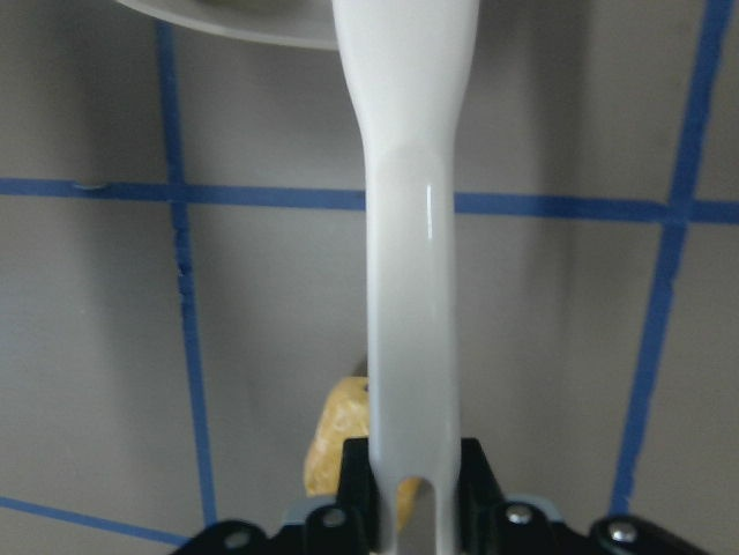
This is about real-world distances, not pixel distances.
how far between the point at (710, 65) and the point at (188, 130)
9.2 inches
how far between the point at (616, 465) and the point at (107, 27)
13.2 inches
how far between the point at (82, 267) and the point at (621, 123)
11.6 inches
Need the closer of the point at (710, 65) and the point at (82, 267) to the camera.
The point at (710, 65)
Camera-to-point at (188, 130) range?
10.6 inches
